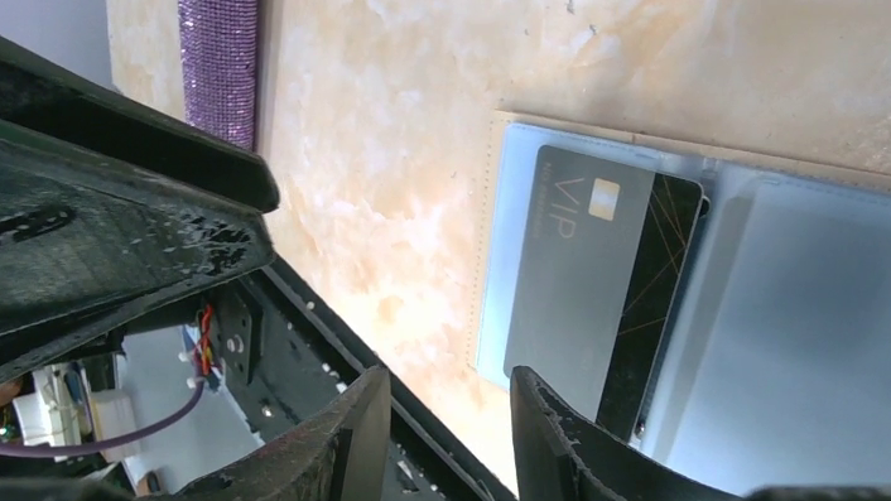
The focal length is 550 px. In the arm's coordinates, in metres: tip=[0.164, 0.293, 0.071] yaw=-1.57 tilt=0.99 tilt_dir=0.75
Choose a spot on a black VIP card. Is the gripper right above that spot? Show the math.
Black VIP card: pixel (581, 273)
Spot straight below the gripper: (561, 341)
Error right in the picture ≈ 0.007 m
Error up in the picture ≈ 0.024 m
Picture right, in the arm's axes = (cos(yaw), sin(yaw)) = (cos(-1.57), sin(-1.57)) = (0.001, -1.000)
Picture up, in the arm's axes = (-sin(yaw), cos(yaw)) = (1.000, 0.001)
Move = error right × picture right + error up × picture up = 0.007 × (0.001, -1.000) + 0.024 × (1.000, 0.001) = (0.024, -0.007) m
Target = tip + move = (0.164, 0.293) + (0.024, -0.007) = (0.188, 0.286) m
Distance to move = √(0.024² + (-0.007)²) = 0.025 m
Lined up (within 0.02 m)? 0.025 ≥ 0.02, so no
